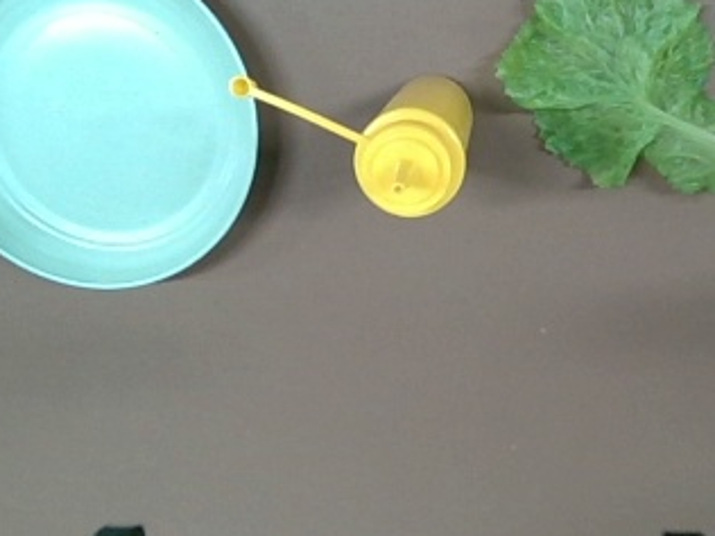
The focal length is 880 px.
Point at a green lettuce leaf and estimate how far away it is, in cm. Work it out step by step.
Position in the image: (612, 59)
Edge pixels: (562, 157), (713, 54)
Size in pixels = √((713 − 562)² + (157 − 54)²) = 183 px
True size ≈ 10.2 cm
Depth = focal length × true size / size in pixels = 880 × 10.2 / 183 = 49.0 cm
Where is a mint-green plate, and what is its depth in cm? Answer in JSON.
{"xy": [89, 141], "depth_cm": 51.8}
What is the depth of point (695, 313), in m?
0.535
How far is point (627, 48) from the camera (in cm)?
47.3
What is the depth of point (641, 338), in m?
0.541
